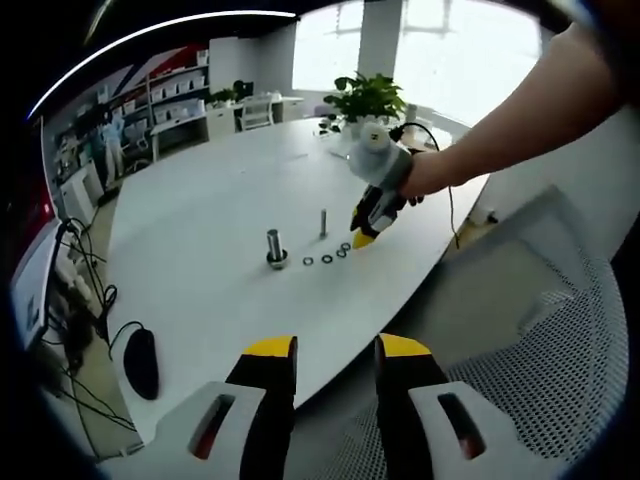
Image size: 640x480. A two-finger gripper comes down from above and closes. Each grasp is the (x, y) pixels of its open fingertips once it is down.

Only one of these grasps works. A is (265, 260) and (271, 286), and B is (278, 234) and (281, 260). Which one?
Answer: B

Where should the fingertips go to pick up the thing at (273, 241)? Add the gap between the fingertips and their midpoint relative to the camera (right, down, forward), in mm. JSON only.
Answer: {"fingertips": [[256, 251], [294, 244]], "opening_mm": 64, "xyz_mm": [-88, 11, 333]}

